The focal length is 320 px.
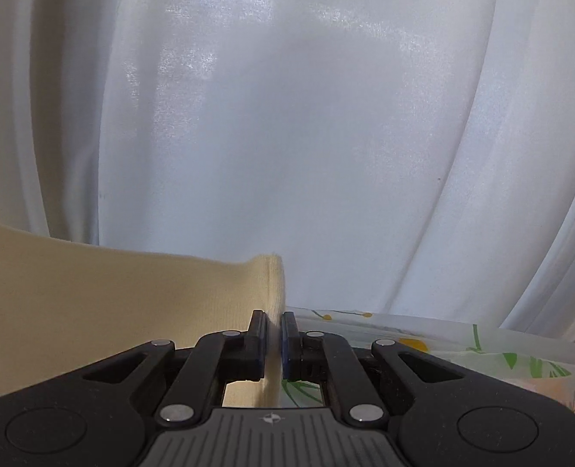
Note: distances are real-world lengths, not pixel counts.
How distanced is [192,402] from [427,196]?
276mm

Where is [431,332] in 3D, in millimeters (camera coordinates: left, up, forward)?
(-163, -110, 326)

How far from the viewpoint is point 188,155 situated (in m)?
0.259

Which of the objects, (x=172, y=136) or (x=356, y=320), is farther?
(x=356, y=320)

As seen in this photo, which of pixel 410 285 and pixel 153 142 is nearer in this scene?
pixel 153 142

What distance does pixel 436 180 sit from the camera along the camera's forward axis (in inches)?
10.64

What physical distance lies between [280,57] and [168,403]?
0.775 ft

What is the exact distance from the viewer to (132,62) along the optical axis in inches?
8.16

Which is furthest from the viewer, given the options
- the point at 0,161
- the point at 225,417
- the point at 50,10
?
the point at 0,161

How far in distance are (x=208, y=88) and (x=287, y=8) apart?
3.48 inches

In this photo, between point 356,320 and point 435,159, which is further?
point 356,320

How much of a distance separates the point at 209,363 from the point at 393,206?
0.249 meters

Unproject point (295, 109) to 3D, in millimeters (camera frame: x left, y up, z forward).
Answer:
(-7, 98, 243)

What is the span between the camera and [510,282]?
1.027 ft

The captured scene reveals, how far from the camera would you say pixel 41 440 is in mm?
36

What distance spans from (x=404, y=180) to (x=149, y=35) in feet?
0.807

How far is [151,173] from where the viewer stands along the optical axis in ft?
0.867

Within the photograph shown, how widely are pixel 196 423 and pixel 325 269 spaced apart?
28.4 cm

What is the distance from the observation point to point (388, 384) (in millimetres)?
73

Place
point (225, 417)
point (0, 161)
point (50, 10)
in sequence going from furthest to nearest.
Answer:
1. point (0, 161)
2. point (50, 10)
3. point (225, 417)

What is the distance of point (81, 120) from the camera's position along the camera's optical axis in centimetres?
23.6

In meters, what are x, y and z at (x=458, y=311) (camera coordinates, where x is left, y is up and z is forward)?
(-0.207, -0.092, 0.341)

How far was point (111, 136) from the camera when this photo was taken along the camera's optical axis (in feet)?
0.789
